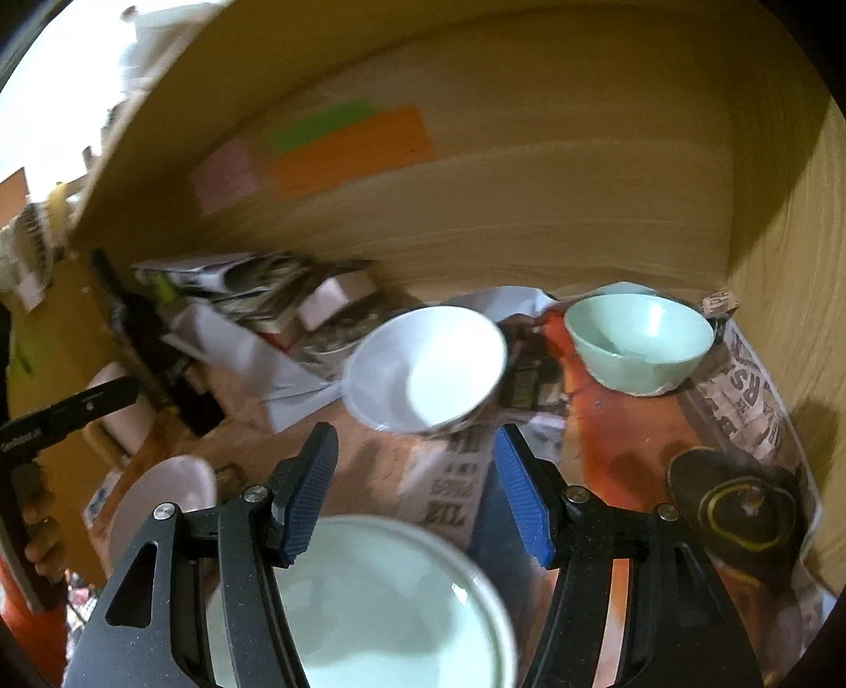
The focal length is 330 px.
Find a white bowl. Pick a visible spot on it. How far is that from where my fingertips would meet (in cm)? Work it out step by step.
Where the fingertips would meet: at (412, 439), depth ≈ 12.9 cm
White bowl: at (424, 369), depth ≈ 33.8 cm
Forward = object depth − fingertip depth = 33.8 − 12.9 = 20.9 cm
Right of the fingertips ≈ 1.4 cm
Down from the fingertips ≈ -1.6 cm
Distance = √(forward² + right² + down²) = √(20.9² + 1.4² + (-1.6)²) = 21.0 cm
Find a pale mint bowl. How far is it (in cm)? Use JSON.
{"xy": [638, 345], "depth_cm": 27.1}
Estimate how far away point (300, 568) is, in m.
0.18
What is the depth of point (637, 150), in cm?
20.6
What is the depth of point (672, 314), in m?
0.24
